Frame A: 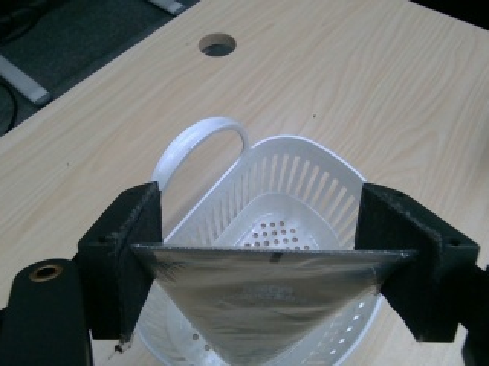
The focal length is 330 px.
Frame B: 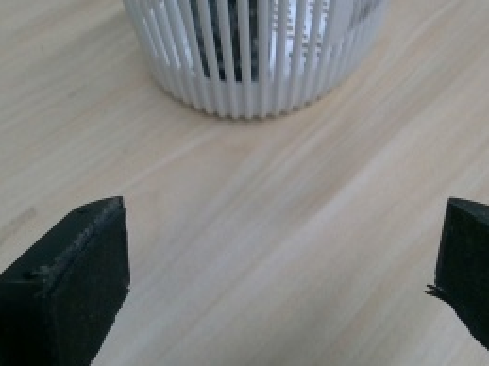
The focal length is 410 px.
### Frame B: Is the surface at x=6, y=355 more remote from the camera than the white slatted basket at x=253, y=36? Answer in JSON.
{"value": false}

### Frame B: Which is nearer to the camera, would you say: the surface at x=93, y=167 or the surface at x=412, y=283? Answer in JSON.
{"value": "surface at x=412, y=283"}

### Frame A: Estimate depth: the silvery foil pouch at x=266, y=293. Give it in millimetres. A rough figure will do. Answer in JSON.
{"value_mm": 78}

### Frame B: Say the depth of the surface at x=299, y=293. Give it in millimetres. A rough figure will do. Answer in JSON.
{"value_mm": 177}

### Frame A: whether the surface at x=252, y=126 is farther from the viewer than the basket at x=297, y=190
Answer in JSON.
{"value": true}

